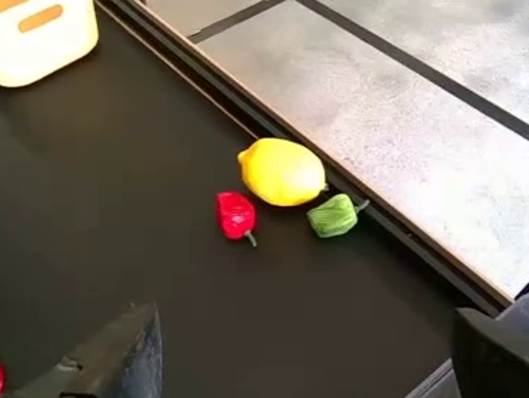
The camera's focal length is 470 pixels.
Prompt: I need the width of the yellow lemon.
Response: approximately 62 millimetres

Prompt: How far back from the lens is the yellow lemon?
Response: approximately 355 millimetres

